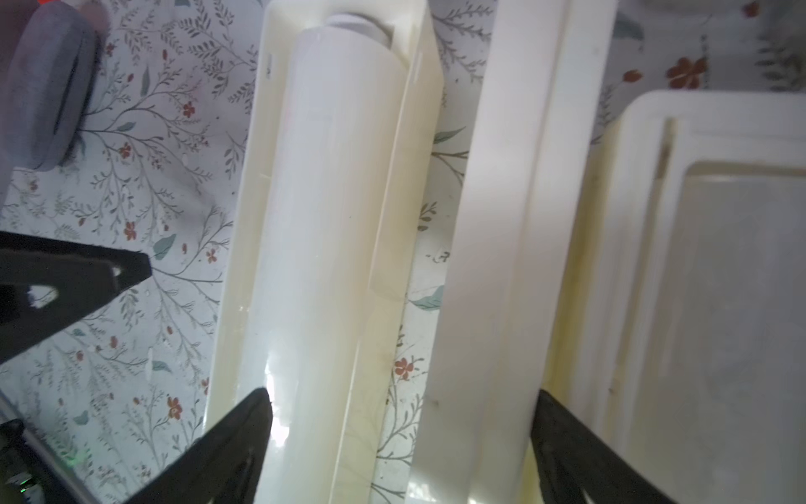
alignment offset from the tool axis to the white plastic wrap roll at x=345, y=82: Left by 26 mm, then up by 93 mm.
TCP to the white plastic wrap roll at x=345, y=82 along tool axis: 87 mm.
